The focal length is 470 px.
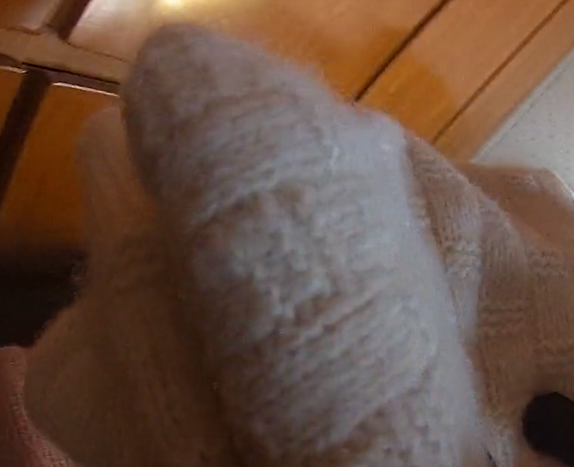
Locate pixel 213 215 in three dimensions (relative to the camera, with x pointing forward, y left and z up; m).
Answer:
(0.066, 0.011, 0.003)

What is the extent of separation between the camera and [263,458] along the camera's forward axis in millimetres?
58

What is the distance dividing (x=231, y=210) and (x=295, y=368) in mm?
24

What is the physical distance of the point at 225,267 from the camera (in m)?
0.064

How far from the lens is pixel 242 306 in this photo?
0.062 m

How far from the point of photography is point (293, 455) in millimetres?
57

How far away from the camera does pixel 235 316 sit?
6.2 centimetres

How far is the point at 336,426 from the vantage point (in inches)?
2.26

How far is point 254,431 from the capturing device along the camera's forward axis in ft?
0.194

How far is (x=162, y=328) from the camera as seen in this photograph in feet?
0.232

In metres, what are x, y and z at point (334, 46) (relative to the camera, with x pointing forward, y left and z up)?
(0.527, -0.049, 0.225)

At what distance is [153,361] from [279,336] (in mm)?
22

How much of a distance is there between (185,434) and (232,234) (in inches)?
1.17

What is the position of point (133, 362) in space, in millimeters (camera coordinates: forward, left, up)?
(70, 25, -19)

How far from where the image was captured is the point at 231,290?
6.3cm
